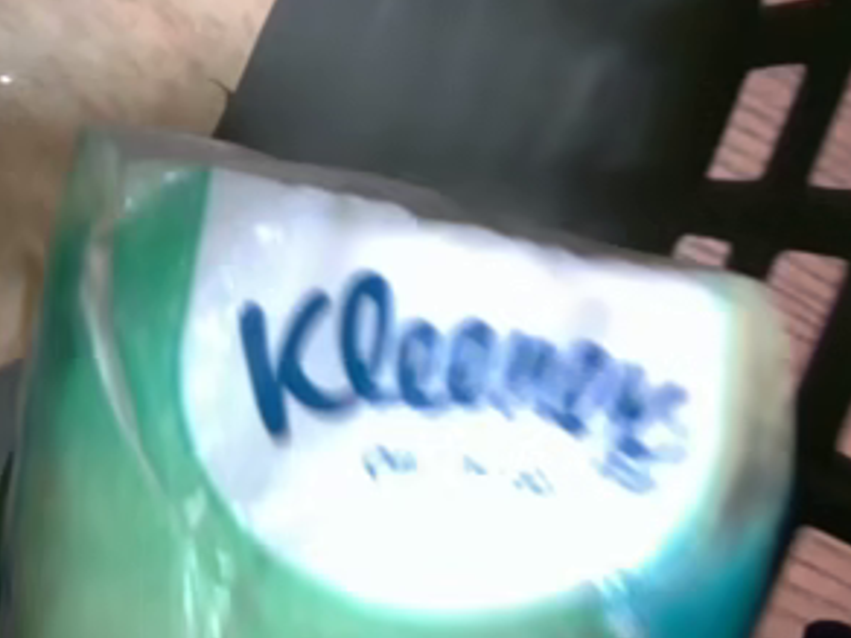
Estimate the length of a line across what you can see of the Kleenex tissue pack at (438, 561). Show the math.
True span ≈ 5.0 cm
Edge pixels: (13, 478), (748, 622)
Apparent span = sqrt((748 - 13)^2 + (622 - 478)^2) = 749 px
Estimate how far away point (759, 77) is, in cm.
15.9
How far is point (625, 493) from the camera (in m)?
0.061
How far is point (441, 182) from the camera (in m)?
0.173
